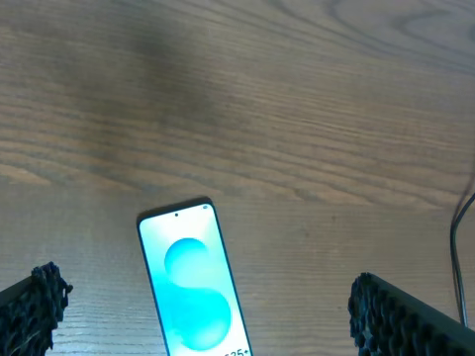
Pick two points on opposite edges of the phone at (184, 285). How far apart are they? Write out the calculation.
Real span ≈ 7.4 cm
Edge pixels: (153, 294), (231, 274)
Span in pixels = √((231 − 153)² + (294 − 274)²) = 81 px
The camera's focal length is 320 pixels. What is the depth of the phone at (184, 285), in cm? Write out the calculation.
Depth = focal length × real span / span in pixels = 320 × 7.4 / 81 = 29.2 cm
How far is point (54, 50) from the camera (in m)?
0.303
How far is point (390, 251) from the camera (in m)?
0.367
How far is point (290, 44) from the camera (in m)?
0.376
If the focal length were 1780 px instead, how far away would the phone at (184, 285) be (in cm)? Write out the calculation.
Depth = focal length × real span / span in pixels = 1780 × 7.4 / 81 = 162.6 cm
